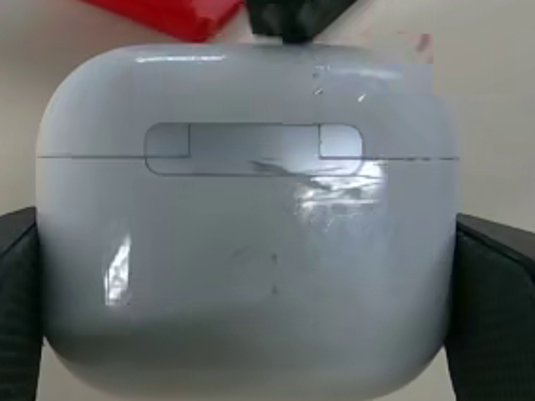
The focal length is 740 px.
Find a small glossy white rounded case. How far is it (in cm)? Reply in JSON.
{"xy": [249, 202], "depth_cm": 8.5}
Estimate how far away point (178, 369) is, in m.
0.086
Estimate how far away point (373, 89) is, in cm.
8.8
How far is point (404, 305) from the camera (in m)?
0.085
